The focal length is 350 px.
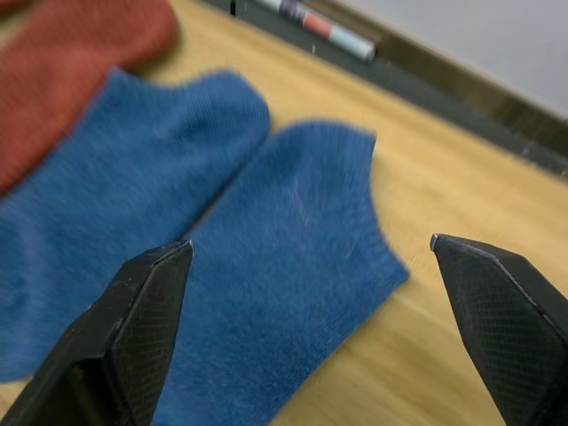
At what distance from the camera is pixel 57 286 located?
15.3 cm

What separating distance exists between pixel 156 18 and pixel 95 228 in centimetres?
15.6

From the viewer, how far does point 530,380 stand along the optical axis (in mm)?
65

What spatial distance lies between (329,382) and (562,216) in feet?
0.526

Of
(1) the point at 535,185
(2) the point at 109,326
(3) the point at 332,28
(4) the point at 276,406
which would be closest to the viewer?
(2) the point at 109,326

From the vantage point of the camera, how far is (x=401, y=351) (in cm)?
15.8

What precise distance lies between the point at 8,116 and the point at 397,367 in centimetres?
24.2

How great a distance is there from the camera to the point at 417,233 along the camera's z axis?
18.4cm

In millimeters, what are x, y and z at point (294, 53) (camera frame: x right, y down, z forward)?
(7, -108, 235)

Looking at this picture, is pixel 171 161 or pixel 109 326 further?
pixel 171 161

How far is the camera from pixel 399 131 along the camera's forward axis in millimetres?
210

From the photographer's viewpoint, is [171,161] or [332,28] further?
[332,28]

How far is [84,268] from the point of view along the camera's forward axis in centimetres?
15.7

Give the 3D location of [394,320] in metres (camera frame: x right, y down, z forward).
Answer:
(0.053, 0.052, 0.164)

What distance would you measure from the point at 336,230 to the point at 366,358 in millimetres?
60

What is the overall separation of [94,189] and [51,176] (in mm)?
23

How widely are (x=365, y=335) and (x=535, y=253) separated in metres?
0.105

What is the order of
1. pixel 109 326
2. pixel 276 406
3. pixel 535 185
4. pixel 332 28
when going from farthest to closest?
pixel 332 28, pixel 535 185, pixel 276 406, pixel 109 326

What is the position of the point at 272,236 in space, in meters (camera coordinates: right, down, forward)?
(-0.005, 0.012, 0.169)

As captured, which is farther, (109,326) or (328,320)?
(328,320)

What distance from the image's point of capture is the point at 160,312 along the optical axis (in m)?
0.077

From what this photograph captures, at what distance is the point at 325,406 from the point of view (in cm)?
14.8

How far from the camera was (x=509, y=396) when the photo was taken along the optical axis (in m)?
0.070
